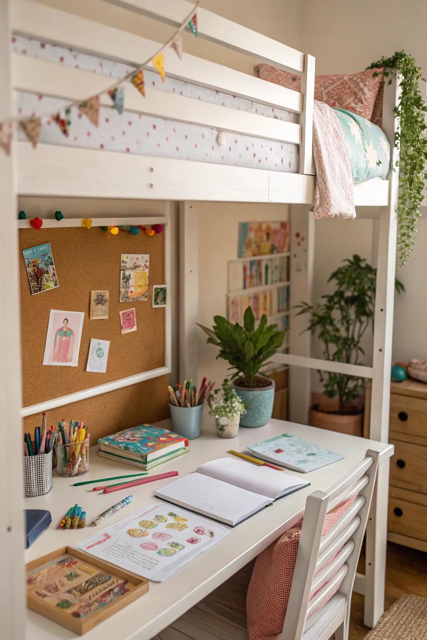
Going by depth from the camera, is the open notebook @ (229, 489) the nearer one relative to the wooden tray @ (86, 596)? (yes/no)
No
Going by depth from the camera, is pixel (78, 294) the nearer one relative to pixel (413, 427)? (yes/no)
Yes
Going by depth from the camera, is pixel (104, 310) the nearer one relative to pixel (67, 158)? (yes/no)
No
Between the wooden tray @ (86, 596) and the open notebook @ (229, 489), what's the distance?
0.42 m
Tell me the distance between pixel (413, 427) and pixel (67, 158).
1.39 m
